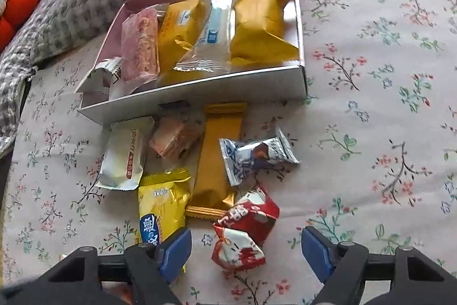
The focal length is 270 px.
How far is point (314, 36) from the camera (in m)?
0.26
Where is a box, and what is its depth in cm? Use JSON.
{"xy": [283, 81], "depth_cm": 20.8}
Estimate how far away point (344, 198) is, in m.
0.20
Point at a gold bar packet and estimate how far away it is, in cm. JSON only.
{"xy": [213, 195], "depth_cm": 21.8}
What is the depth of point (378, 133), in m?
0.21
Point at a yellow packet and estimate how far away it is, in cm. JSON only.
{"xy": [257, 40], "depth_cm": 21.8}
